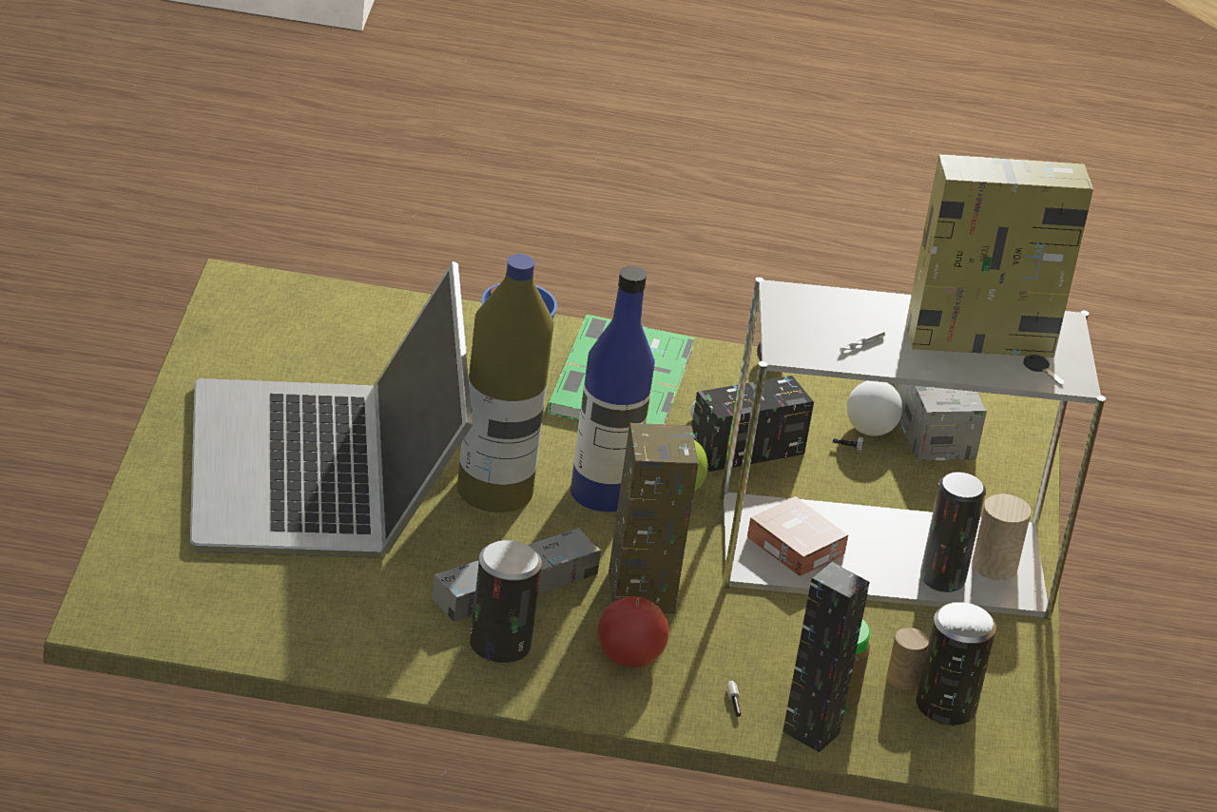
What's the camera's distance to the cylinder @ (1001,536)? Maybe 11.8 ft.
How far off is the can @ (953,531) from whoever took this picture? 11.6 ft from the camera.
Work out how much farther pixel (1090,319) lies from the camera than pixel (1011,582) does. Pixel (1090,319) sits 5.7 ft further back.
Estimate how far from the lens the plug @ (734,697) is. It's about 11.2 ft away.
